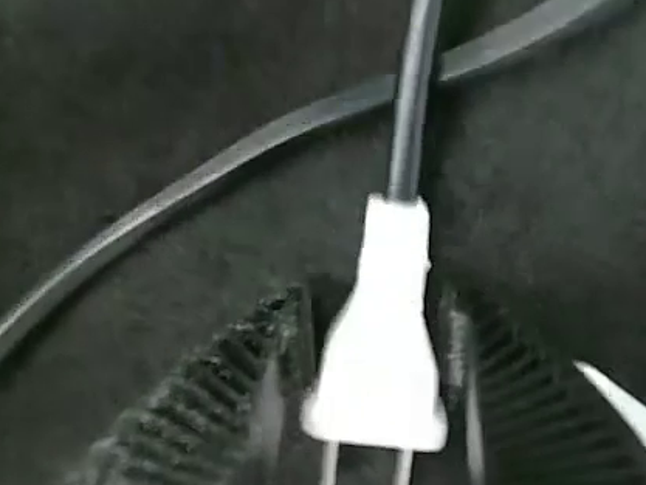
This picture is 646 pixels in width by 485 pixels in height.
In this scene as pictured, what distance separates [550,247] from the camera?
11.5 cm

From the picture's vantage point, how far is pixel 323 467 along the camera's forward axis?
133mm

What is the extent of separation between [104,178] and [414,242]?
0.054 metres

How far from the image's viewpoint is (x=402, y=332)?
11.5cm

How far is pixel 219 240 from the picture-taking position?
12.4 centimetres

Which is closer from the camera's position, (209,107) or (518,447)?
(518,447)

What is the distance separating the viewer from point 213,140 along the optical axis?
0.392ft

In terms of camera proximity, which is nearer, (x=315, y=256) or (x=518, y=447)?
(x=518, y=447)

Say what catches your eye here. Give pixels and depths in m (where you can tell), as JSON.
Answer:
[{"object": "white two-prong plug", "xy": [381, 386], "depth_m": 0.116}, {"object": "black cloth", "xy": [78, 37], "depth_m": 0.119}, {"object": "black cord", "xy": [417, 37]}]

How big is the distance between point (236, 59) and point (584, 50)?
56mm

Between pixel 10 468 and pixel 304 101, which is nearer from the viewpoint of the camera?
pixel 304 101

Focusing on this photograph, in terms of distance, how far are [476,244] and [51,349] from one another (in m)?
0.080

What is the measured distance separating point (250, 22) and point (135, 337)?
0.195 feet

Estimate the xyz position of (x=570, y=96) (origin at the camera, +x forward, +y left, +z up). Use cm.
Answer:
(10.8, -3.9, 2.3)

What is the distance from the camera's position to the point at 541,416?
94 millimetres

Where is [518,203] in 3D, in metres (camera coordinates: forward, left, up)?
(0.114, -0.032, 0.006)

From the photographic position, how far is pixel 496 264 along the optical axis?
117 mm

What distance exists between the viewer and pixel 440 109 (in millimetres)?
112
